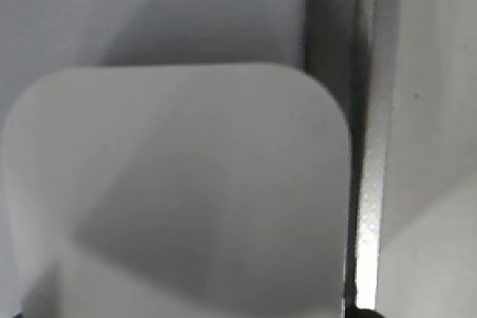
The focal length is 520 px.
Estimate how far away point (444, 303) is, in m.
0.142
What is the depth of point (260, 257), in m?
0.095
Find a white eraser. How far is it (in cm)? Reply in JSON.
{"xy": [173, 264], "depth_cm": 9.6}
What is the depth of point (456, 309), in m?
0.142
